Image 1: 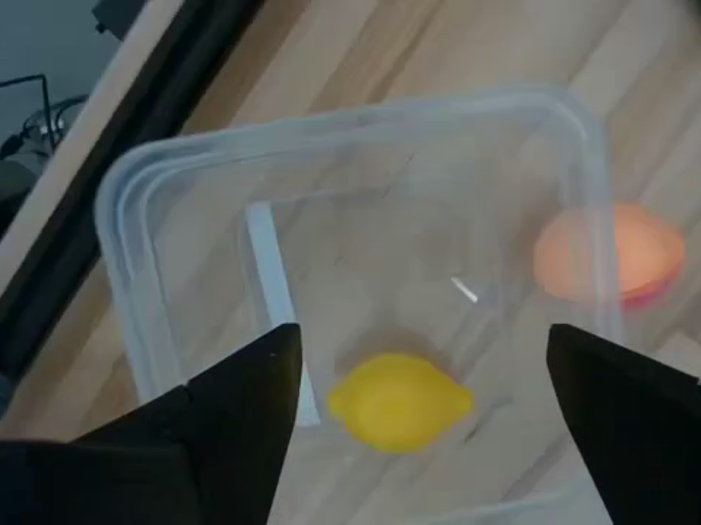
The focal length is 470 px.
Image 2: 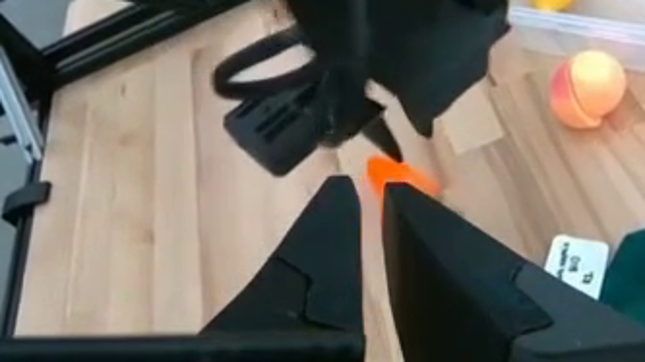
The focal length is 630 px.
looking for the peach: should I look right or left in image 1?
right

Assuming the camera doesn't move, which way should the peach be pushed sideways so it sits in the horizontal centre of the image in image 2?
left

